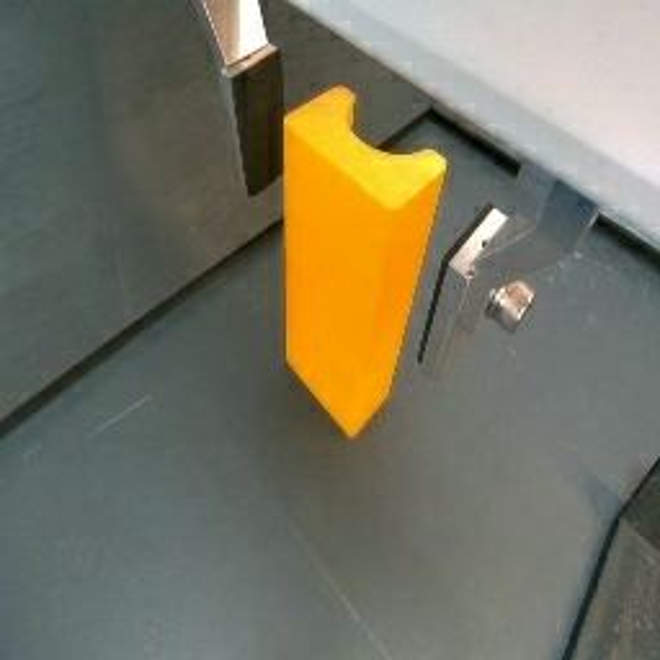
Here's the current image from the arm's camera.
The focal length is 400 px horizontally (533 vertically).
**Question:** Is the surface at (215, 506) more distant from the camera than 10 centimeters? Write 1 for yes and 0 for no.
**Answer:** 1

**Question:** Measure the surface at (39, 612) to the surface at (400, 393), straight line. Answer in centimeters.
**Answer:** approx. 16.3 centimeters

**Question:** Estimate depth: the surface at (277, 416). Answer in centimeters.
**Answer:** approx. 19.2 centimeters

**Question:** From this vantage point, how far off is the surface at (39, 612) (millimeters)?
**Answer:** approx. 147 millimeters

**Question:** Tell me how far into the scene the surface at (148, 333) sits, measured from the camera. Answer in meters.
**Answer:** approx. 0.210 meters

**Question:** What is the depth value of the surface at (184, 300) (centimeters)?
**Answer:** approx. 22.2 centimeters

